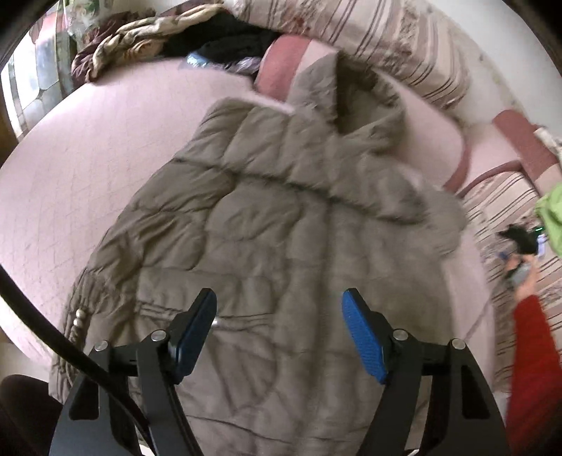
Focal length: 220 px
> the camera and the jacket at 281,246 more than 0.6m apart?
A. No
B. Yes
A. No
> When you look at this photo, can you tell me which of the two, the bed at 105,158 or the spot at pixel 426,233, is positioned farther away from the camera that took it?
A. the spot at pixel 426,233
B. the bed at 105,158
A. the spot at pixel 426,233
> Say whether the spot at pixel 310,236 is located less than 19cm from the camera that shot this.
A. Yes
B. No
B. No
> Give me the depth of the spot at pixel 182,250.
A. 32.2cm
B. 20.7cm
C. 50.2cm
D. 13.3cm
B. 20.7cm
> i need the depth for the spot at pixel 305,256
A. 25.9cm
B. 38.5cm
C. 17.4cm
A. 25.9cm
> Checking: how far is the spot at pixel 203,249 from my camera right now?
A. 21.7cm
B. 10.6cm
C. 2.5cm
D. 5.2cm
A. 21.7cm
